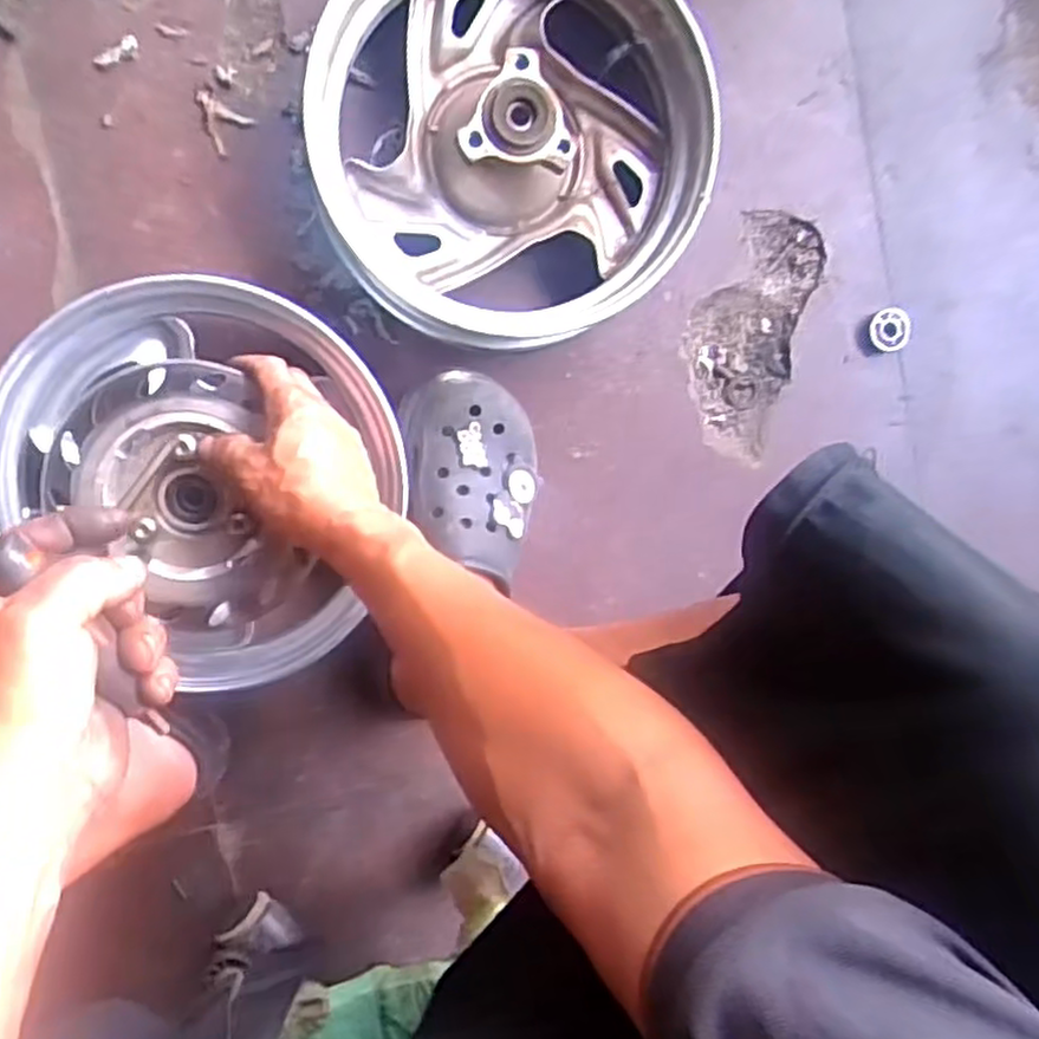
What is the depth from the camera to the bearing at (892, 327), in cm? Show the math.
Edges: (889, 307), (889, 353)
True size across the line of sight ≈ 3.7 cm
Apparent size = 353 - 307 = 46 px
Focal length ≈ 830 px
Depth = focal length · true size / apparent size = 830 · 3.7 / 46 = 66.8 cm
